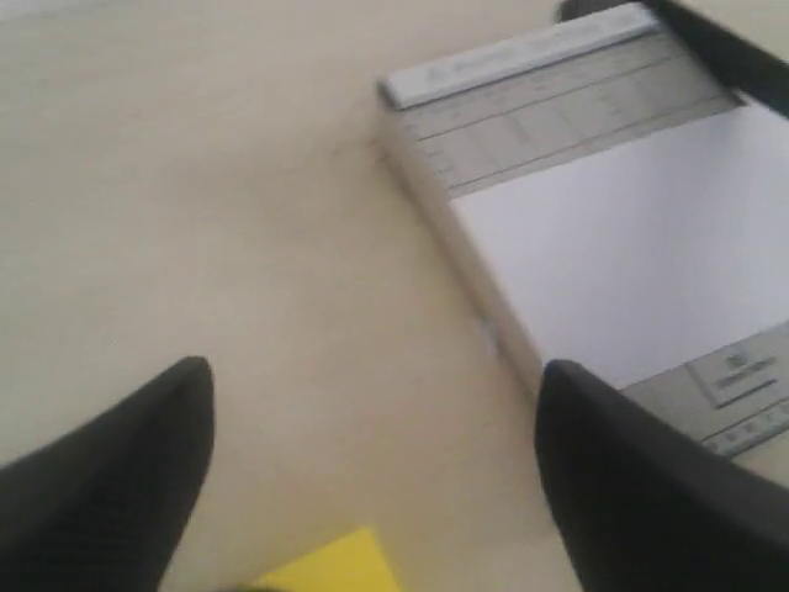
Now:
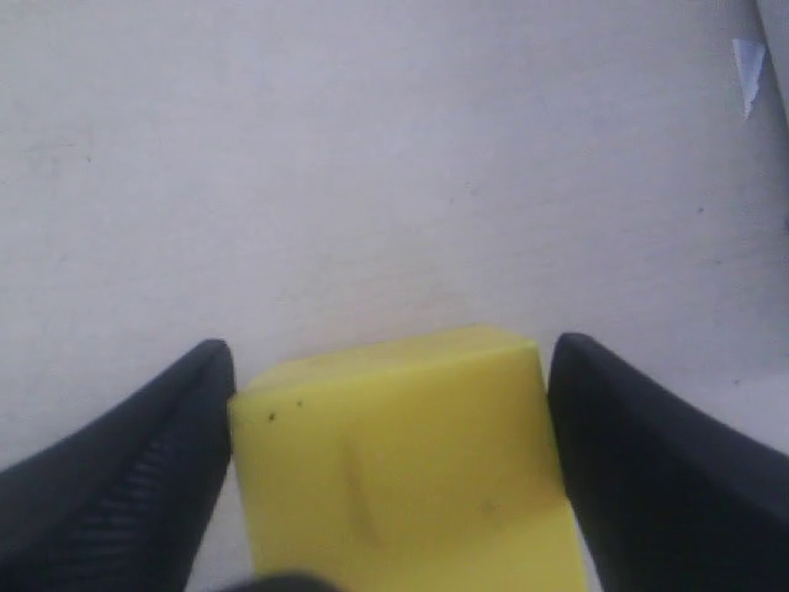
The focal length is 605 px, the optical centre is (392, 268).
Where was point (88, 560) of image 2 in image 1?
on the gripper
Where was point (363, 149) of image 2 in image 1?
[245, 426]
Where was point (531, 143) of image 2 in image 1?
[358, 395]
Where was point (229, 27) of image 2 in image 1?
[142, 365]
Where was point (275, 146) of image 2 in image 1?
hidden
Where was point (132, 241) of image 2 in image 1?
hidden
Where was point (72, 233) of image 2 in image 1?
hidden
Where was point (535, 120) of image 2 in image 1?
[357, 379]
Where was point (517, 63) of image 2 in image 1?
[338, 345]
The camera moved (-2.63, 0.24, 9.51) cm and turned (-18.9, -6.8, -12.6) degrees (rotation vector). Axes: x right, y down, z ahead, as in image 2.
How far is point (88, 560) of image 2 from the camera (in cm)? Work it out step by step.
In image 1: it moves with the camera, so can't triangulate
Depth ≈ 6.4 cm
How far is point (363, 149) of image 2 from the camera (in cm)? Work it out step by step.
In image 1: (245, 426)
Lens distortion: small
Corrected for the turn = (245, 426) rotated by (18.9, 6.8, 12.6) degrees = (314, 197)
Disparity in x = 314 - 363 = -49 px
Pixels from centre = 314 - 392 = -78 px
Depth = (focal length * move right - pixels from centre * move ahead) / disparity = (605 * (-2.63) - (-78) * 9.51) / (-49) = (-1591.15 - (-741.78)) / (-49) = -849.37 / (-49) = 17.3 cm
